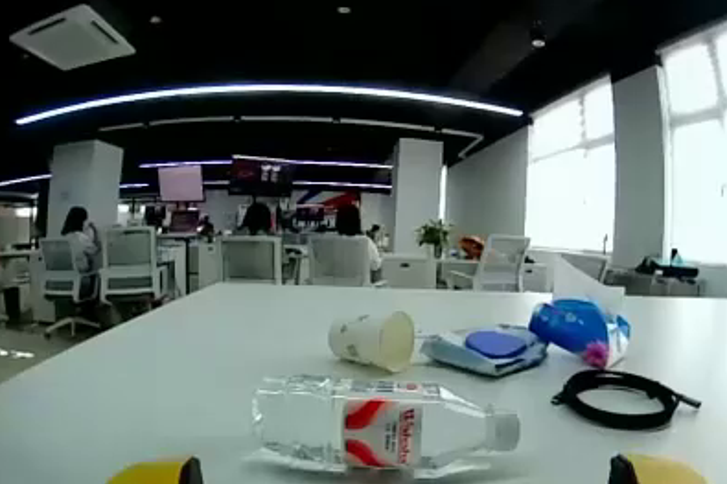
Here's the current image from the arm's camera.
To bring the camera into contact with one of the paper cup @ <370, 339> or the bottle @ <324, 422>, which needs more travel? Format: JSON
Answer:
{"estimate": "the paper cup"}
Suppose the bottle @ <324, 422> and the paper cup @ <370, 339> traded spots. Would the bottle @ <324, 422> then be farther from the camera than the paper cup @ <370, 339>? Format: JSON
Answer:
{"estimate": "yes"}
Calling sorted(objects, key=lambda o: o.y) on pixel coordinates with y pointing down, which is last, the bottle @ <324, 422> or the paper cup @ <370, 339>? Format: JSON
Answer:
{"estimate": "the bottle"}
